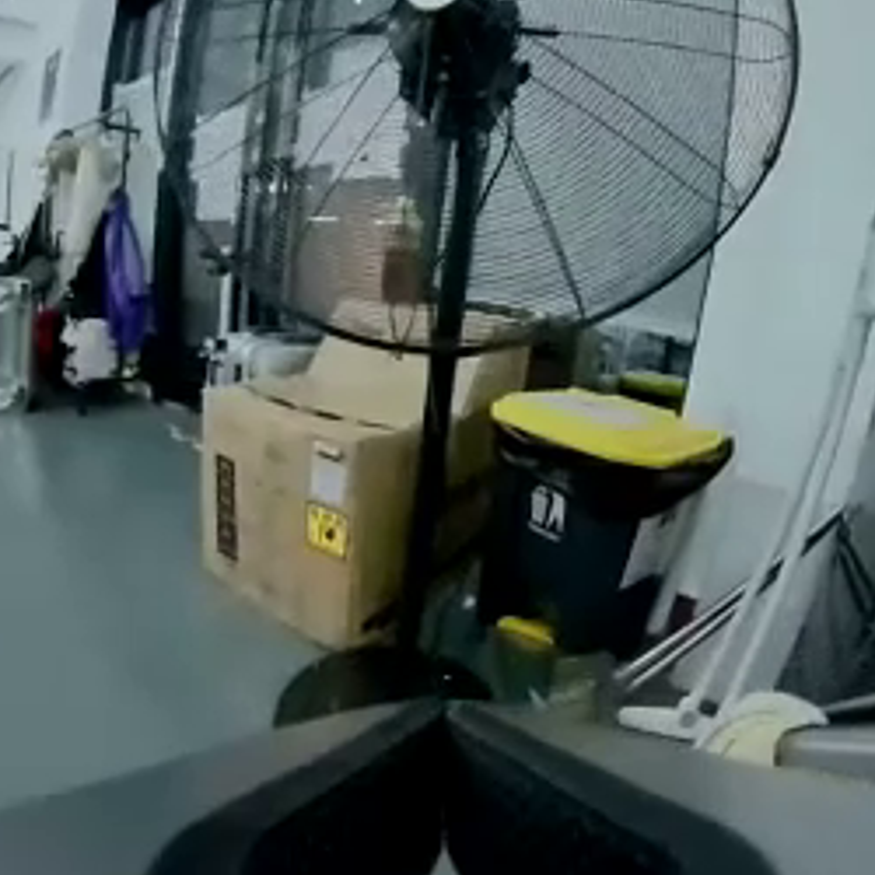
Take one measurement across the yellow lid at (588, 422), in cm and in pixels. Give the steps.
Real size ≈ 45.4 cm
Edge pixels: (499, 400), (720, 455)
Size in the image = sqrt((720 - 499)^2 + (455 - 400)^2) = 228 px
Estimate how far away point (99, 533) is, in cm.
137.6
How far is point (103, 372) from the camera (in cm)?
244.4
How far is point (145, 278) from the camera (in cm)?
249.3
